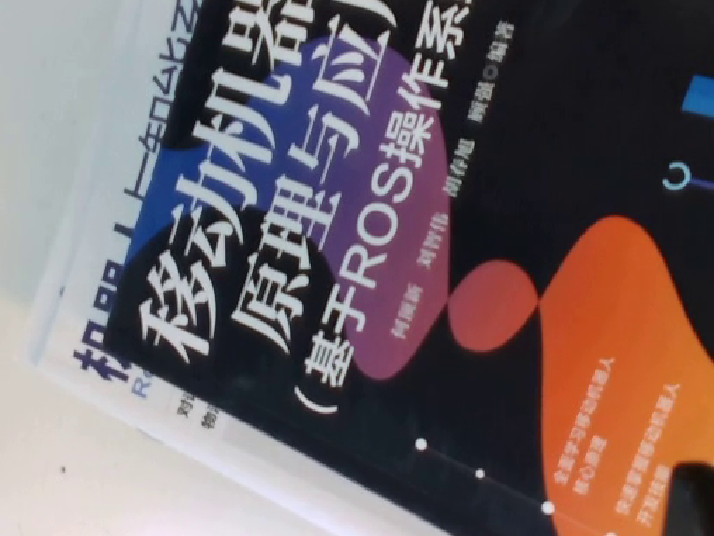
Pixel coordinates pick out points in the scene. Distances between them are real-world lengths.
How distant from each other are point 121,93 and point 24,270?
121mm

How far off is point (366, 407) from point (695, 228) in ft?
0.321

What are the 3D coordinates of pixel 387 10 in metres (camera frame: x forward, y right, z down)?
(0.238, 0.008, -0.071)

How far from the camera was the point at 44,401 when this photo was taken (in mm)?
375

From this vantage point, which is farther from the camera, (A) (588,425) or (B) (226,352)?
(B) (226,352)

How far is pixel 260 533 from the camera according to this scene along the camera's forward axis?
12.59 inches

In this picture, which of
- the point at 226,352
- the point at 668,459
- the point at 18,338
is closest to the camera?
the point at 668,459

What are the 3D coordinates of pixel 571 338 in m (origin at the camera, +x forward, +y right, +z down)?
(0.210, 0.053, 0.017)

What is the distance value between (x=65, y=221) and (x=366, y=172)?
0.132 meters

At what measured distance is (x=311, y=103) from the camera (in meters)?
0.249

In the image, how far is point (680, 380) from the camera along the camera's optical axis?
197 millimetres

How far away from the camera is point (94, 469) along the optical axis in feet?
1.180

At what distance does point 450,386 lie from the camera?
0.224 meters

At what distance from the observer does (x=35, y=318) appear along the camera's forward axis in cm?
32.0

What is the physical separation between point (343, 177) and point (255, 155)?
3.2 centimetres

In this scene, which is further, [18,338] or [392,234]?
[18,338]

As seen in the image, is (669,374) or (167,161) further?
(167,161)

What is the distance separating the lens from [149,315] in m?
0.280

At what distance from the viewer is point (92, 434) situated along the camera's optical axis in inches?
14.22

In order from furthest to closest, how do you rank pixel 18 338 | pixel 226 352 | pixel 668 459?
pixel 18 338 > pixel 226 352 > pixel 668 459

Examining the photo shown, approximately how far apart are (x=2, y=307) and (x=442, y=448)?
0.247 metres

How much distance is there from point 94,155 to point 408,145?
0.126 meters

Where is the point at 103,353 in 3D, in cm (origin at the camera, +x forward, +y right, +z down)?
(29.5, -8.6, 2.9)
